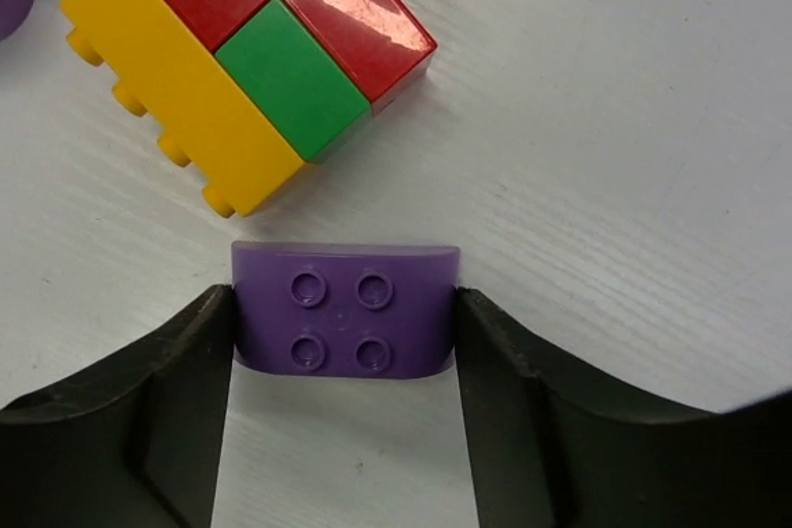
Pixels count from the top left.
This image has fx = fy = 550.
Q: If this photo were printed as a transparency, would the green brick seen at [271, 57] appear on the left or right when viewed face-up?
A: left
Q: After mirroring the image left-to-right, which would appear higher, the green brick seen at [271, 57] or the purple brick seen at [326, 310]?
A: the green brick
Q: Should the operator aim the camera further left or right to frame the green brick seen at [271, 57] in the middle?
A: left
